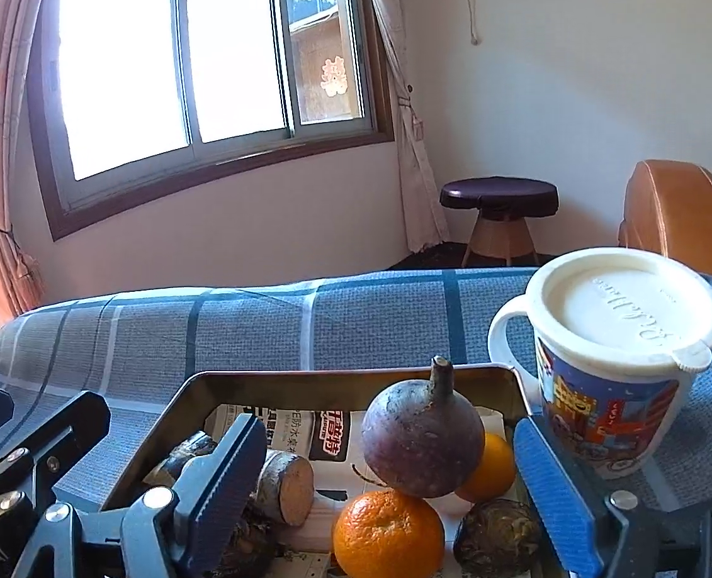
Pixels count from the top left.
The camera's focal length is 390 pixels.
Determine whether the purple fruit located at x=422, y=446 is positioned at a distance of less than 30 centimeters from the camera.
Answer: Yes.
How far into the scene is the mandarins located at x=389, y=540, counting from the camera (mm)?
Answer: 124 millimeters.
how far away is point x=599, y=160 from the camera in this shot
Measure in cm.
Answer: 176.1 centimeters.
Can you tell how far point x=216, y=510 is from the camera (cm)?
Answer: 7.5 centimeters.
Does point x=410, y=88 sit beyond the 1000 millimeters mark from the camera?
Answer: Yes.
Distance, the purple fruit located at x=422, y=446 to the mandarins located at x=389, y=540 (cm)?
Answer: 4.0 centimeters.
